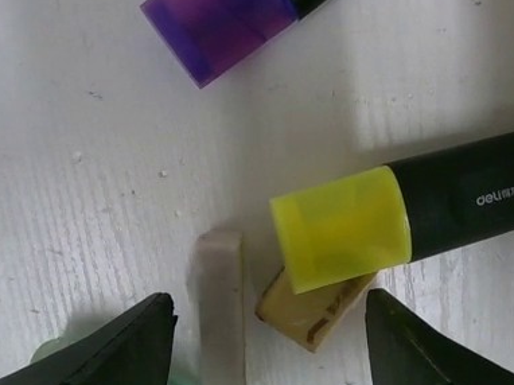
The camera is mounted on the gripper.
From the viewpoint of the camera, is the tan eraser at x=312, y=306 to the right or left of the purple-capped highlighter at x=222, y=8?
right

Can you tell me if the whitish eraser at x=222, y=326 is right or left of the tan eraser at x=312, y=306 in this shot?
left

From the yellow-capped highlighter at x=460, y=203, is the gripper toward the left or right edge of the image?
left

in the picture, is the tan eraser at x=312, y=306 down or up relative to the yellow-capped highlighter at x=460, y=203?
down

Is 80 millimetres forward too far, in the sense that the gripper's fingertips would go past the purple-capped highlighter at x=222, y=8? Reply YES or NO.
YES

